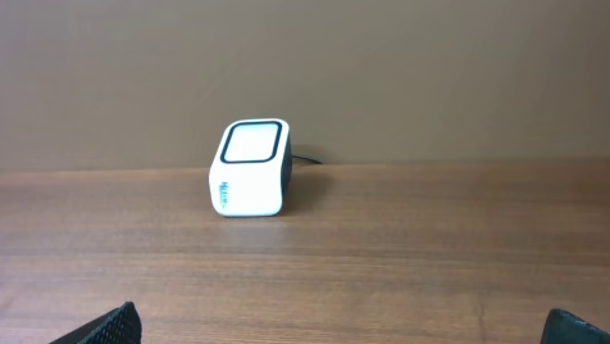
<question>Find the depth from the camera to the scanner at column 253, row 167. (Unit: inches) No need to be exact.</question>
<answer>20 inches</answer>
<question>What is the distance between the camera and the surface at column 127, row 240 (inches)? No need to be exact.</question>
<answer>20 inches</answer>
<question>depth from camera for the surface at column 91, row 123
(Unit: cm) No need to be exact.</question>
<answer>70 centimetres</answer>
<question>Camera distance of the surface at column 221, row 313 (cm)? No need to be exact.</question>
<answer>37 centimetres</answer>
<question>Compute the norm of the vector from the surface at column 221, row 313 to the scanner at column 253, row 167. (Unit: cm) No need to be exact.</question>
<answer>19 centimetres</answer>
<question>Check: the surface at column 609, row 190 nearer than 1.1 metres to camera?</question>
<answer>Yep</answer>
